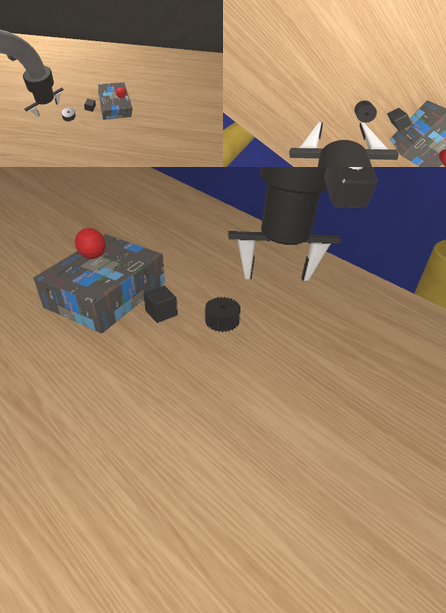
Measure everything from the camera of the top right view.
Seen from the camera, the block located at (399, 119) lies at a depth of 22 centimetres.
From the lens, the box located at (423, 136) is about 21 centimetres away.
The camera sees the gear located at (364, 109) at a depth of 22 centimetres.
